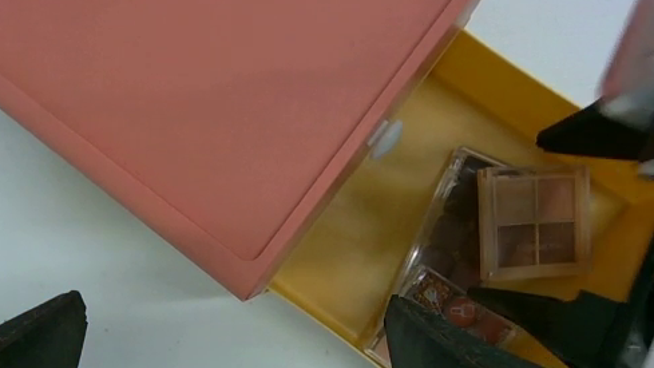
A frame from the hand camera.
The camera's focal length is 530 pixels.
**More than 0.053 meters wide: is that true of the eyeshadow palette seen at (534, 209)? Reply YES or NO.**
YES

